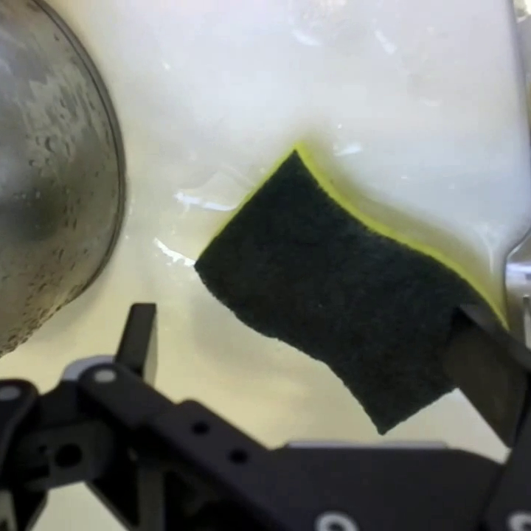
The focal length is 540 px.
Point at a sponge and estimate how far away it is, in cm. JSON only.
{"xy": [327, 281], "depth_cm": 22.8}
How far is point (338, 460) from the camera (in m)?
0.092
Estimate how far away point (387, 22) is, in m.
0.196
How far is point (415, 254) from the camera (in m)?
0.209
